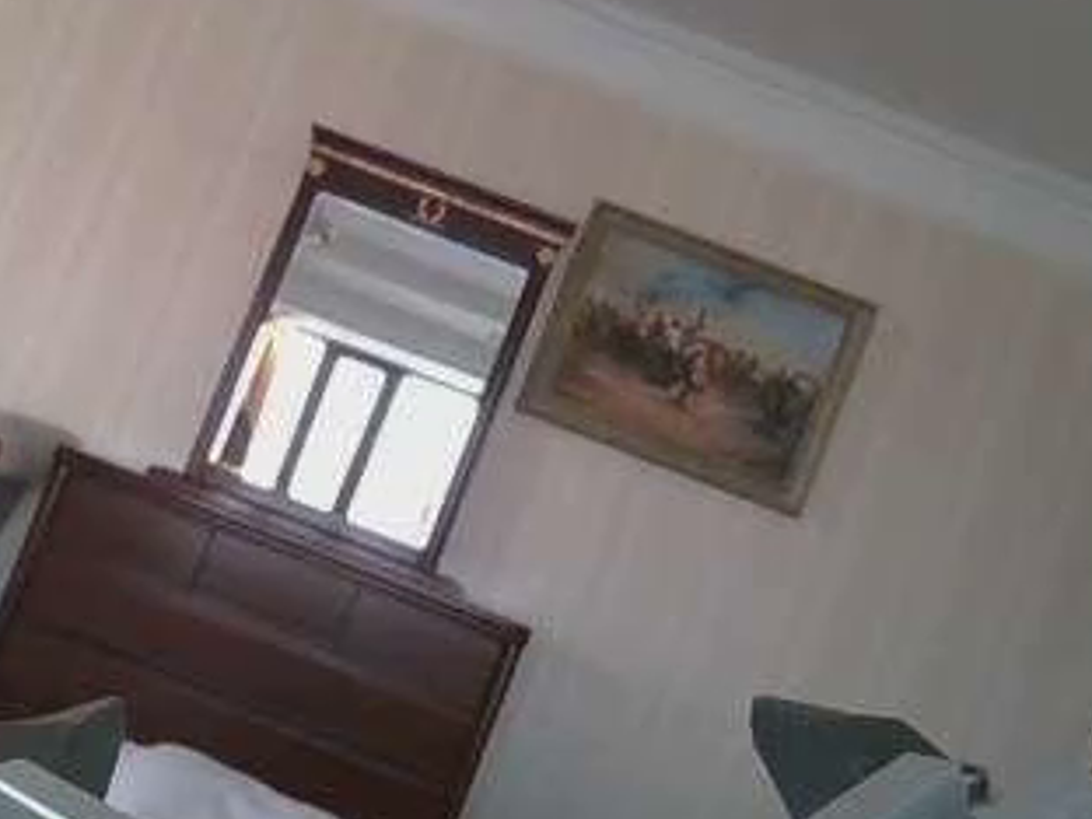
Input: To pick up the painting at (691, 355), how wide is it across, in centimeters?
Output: 78.5 cm
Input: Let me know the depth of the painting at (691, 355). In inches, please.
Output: 145.6 in
